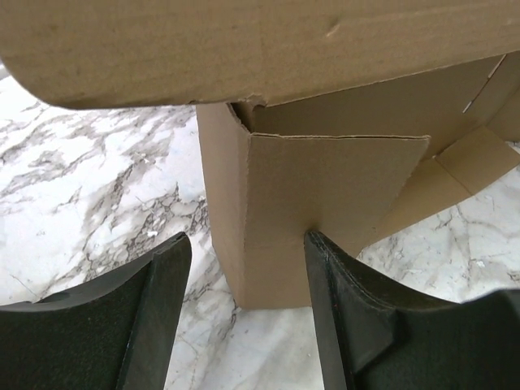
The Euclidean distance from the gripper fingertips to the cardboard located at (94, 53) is 0.109m.
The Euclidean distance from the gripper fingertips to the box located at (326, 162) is 0.056m.
